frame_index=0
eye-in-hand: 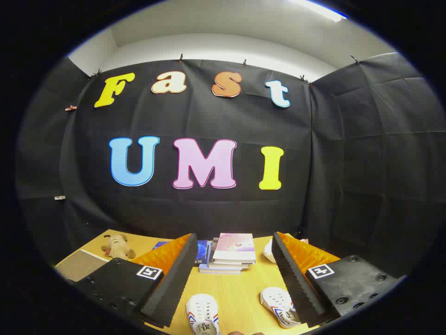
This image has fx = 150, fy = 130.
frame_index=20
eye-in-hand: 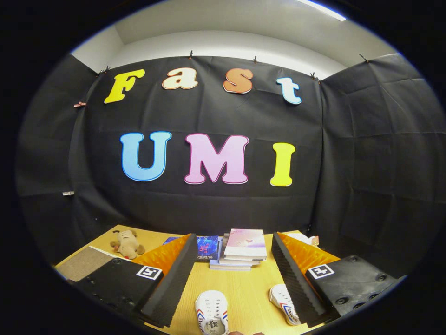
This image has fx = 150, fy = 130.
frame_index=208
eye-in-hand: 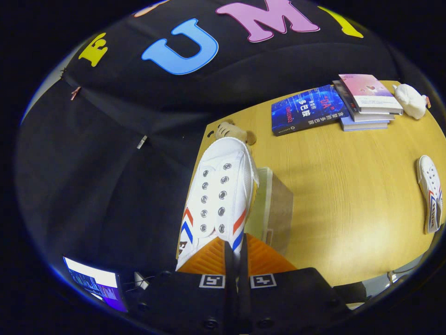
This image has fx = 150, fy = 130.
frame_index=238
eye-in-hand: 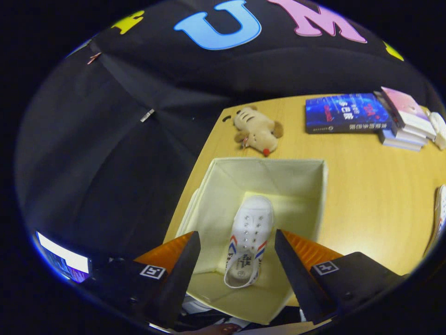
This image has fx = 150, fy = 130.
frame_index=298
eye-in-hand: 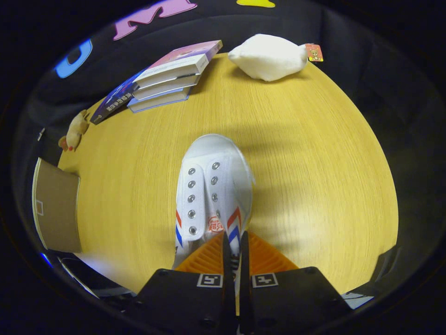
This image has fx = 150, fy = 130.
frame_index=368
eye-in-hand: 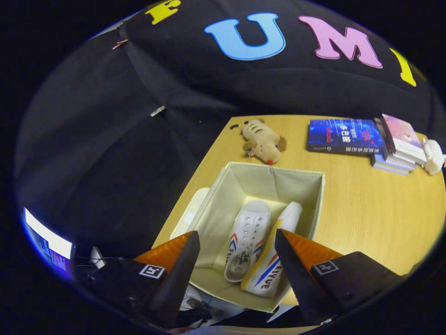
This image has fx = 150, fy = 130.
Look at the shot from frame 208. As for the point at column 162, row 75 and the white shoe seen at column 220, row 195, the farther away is the point at column 162, row 75.
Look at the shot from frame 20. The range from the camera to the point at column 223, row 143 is 86.5 cm.
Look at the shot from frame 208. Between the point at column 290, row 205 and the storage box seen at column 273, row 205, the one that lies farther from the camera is the point at column 290, row 205.
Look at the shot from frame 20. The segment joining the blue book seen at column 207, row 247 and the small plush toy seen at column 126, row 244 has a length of 37.2 cm.
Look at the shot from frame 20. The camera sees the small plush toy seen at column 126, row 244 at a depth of 49.3 cm.
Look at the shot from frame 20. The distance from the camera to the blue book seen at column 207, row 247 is 54.2 cm.
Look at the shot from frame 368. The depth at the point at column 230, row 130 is 77.0 cm.
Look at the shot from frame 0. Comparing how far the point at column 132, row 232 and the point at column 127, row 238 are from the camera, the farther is the point at column 132, row 232.
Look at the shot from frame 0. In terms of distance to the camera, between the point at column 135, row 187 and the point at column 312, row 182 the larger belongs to the point at column 312, row 182.
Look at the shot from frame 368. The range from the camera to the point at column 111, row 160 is 65.6 cm.
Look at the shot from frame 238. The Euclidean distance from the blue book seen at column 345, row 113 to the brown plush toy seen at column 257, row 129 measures 27.8 cm.
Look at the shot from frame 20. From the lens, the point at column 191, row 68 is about 86.5 cm away.
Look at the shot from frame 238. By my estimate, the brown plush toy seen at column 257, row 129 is 43.5 cm from the camera.
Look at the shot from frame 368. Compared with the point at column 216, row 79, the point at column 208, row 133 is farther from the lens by 35.9 cm.
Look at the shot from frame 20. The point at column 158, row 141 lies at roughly 83.7 cm from the camera.
